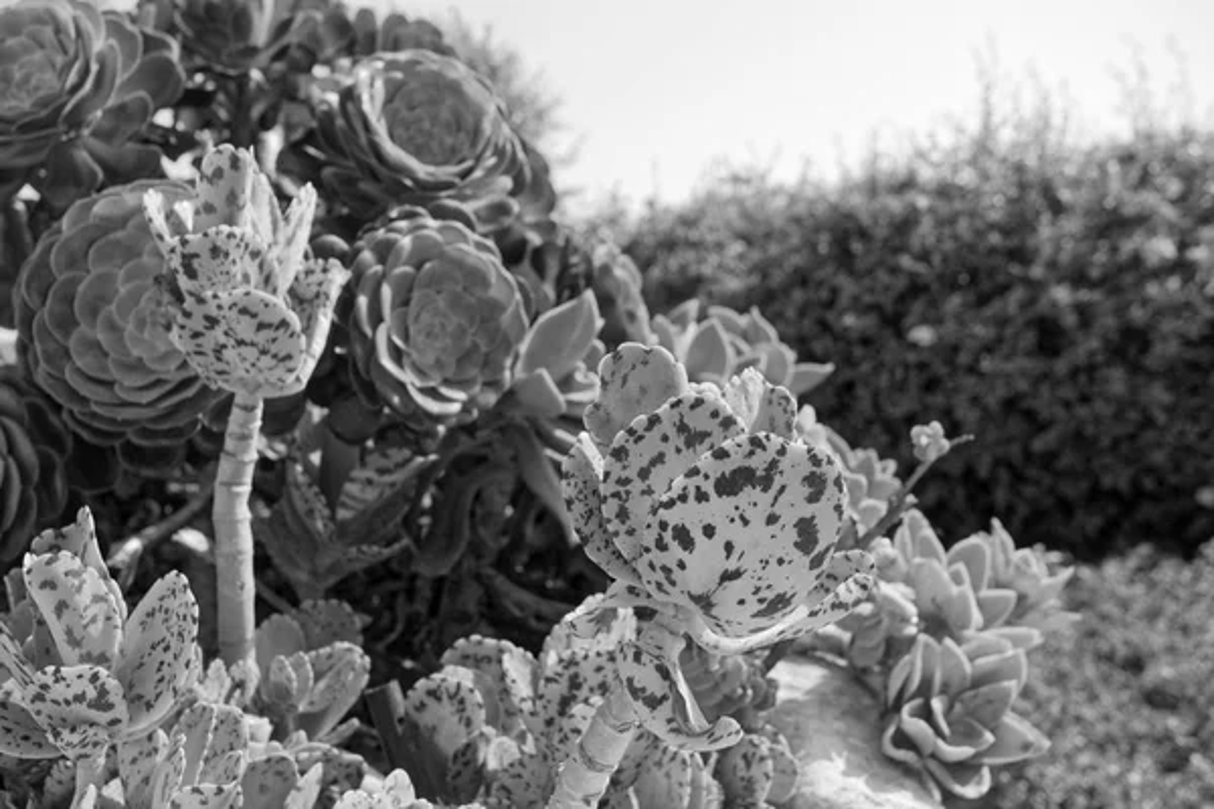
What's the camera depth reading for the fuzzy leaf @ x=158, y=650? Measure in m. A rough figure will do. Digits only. 0.81
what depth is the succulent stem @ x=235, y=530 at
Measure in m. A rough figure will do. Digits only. 0.95
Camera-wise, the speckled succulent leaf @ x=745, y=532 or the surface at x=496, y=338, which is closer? speckled succulent leaf @ x=745, y=532
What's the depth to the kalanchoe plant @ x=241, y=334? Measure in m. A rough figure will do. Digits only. 0.85
